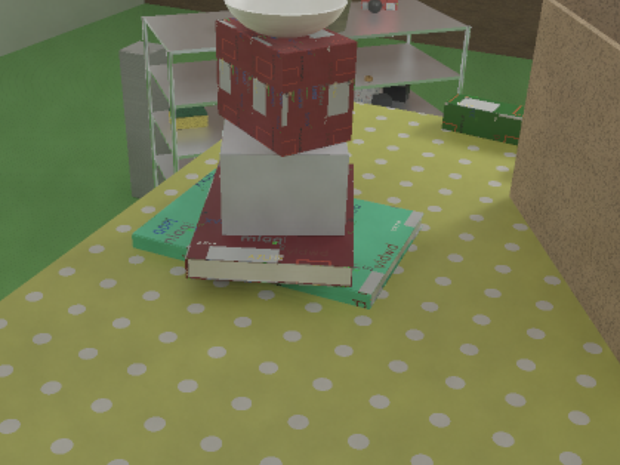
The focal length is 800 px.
(1) From this vantage point, how far off is the box at (286,86) in cm? Number only.
Solution: 66.3
(2) Give an estimate of the distance between the bowl at (286,5) and the box at (286,86). In cm, please. Number only.
Solution: 11.5
(3) Estimate depth: the bowl at (286,5). In cm, please. Number only.
Solution: 73.7
